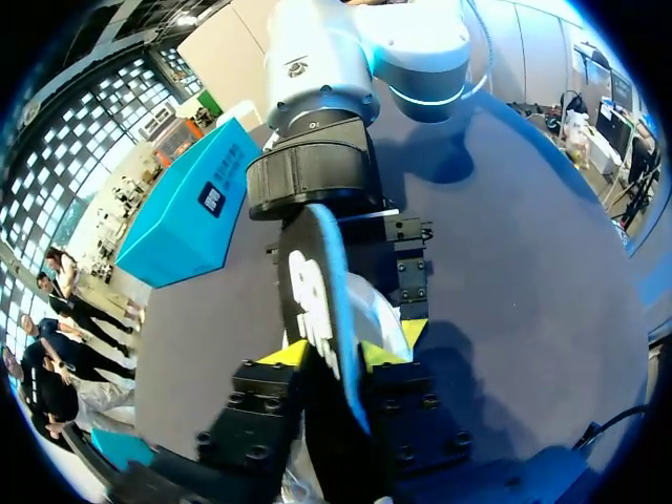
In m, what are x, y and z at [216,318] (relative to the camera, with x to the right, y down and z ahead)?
(-0.180, 0.094, 0.299)

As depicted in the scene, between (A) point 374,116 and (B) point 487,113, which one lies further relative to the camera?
(B) point 487,113

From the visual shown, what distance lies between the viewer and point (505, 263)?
0.183m

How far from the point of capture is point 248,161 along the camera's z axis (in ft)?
1.571

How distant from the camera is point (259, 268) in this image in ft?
1.030

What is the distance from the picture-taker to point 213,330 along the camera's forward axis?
290mm

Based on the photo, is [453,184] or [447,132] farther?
[447,132]

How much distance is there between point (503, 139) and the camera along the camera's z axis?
25.9cm

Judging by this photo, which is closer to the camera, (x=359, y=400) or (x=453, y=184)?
(x=359, y=400)

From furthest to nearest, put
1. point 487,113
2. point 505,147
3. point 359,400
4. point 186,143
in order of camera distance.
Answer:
point 186,143 → point 487,113 → point 505,147 → point 359,400

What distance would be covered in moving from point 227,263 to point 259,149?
1.179 ft

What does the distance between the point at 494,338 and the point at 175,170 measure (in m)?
0.836

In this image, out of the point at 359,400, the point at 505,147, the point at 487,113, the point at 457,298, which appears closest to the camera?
the point at 359,400

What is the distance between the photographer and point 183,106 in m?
4.052

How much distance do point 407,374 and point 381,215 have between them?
0.099 meters

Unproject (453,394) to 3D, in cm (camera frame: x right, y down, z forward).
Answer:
(10.4, 12.0, 14.7)

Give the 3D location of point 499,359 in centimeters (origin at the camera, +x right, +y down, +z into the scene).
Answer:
(14.9, 9.3, 14.3)

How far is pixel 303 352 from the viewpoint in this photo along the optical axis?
0.101 meters

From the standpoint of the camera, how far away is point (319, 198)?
3.76 inches

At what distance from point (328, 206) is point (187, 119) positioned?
12.264ft

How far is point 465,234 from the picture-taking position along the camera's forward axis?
0.218m

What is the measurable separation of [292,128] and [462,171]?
0.800ft

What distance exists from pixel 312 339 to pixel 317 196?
2.76 inches
